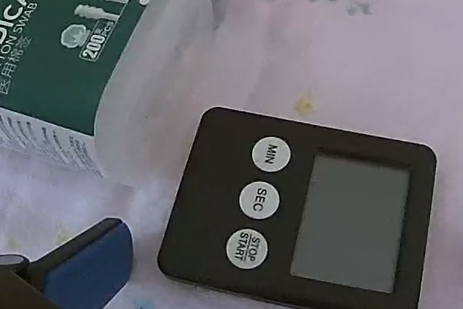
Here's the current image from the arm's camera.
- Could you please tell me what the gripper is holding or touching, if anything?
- The gripper does not appear to be holding or touching anything.
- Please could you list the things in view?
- Black timer, cotton swab container, patterned pale cloth, blue-padded gripper part
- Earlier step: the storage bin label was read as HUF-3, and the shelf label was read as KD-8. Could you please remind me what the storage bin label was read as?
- HUF-3
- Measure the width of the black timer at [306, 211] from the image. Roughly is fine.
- approx. 67 mm
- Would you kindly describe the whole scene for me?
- A black digital timer with three round white buttons and a blank grey screen lies on a pale, pinkish cloth with small coloured patterns. Part of a cotton swab container with a green and white label is at the upper left. A dark gripper part with a blue pad shows at the lower left.
